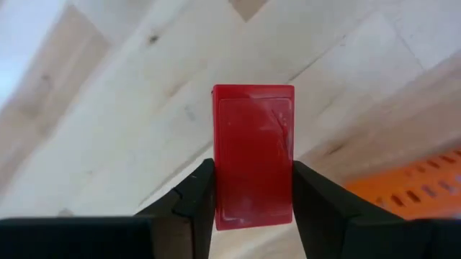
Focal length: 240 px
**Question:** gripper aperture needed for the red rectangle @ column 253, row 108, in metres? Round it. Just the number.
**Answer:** 0.03

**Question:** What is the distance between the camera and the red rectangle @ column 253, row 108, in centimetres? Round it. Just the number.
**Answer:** 9

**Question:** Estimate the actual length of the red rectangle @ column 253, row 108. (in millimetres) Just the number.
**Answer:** 59

